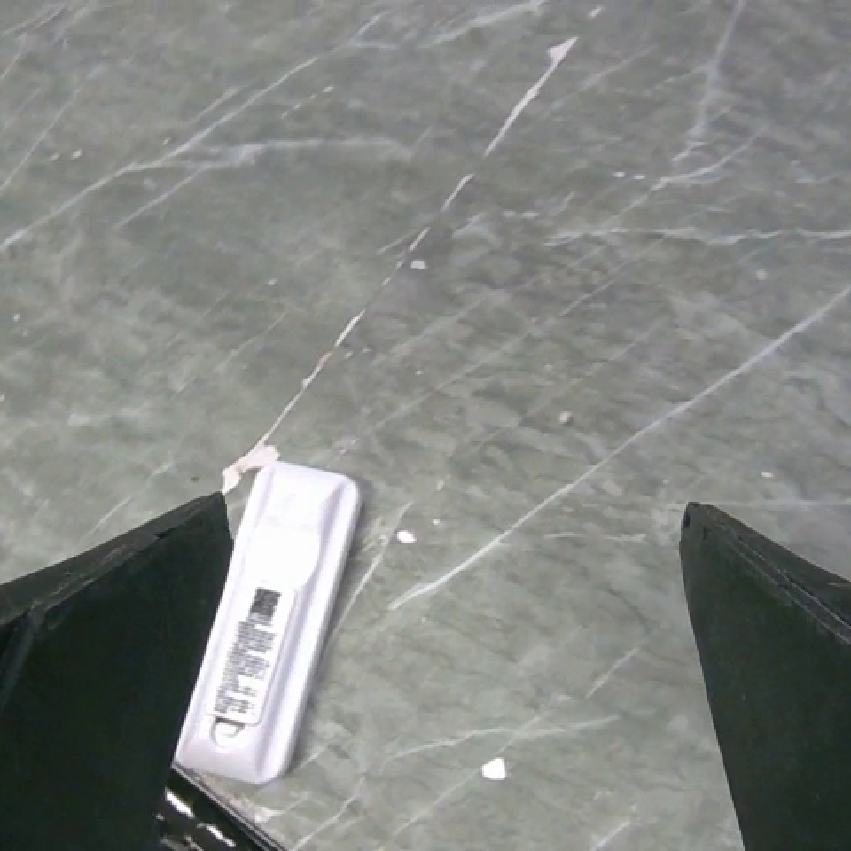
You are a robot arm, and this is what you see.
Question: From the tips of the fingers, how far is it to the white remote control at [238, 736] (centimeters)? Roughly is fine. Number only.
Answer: 21

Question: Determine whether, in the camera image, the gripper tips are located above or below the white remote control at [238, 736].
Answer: above

